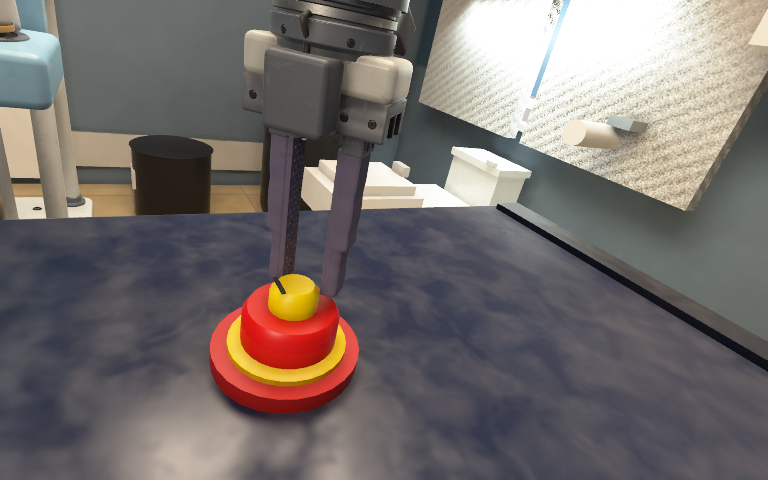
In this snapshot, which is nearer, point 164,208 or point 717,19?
point 717,19

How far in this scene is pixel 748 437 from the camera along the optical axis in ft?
1.02

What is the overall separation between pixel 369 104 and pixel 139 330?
0.22 meters

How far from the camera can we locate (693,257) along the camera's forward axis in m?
1.69

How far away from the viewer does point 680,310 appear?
463 millimetres

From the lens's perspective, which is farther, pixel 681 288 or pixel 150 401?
pixel 681 288

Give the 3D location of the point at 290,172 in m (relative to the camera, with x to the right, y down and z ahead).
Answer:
(-0.055, -0.040, 0.237)

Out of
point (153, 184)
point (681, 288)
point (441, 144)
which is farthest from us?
point (441, 144)

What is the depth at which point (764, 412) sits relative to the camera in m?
0.34

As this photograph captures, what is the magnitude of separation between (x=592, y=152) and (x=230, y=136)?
2177 millimetres

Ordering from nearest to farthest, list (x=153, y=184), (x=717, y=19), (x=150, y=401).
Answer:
1. (x=150, y=401)
2. (x=717, y=19)
3. (x=153, y=184)

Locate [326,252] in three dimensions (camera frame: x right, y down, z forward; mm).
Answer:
(-36, 8, 253)

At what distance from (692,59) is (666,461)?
1751 millimetres

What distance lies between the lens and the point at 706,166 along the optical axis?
148.0 centimetres

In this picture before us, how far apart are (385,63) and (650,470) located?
300mm

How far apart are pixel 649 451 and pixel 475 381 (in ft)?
0.41

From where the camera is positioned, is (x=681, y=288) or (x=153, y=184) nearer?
(x=681, y=288)

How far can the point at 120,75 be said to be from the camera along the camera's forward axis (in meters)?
2.24

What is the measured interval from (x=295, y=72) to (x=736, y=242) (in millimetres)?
1985

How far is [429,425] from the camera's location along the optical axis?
25.7 cm

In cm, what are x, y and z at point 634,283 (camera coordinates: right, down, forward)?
(31.3, 5.4, 50.3)

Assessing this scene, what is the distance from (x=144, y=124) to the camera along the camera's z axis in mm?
2415

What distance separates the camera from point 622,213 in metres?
1.92
